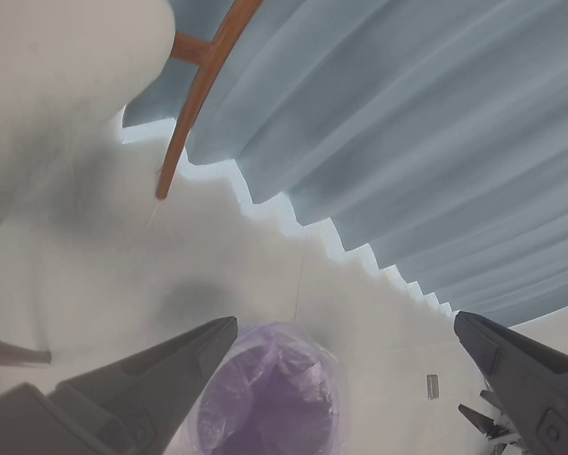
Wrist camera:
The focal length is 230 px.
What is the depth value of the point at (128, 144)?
~54.0 cm.
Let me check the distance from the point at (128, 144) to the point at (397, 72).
~63.4 cm.
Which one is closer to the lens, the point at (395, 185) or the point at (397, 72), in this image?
The point at (397, 72).
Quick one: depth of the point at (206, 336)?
~8.4 cm.
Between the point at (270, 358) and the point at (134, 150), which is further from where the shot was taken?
The point at (134, 150).
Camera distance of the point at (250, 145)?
~58.5 cm.
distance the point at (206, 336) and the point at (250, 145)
~56.1 cm.
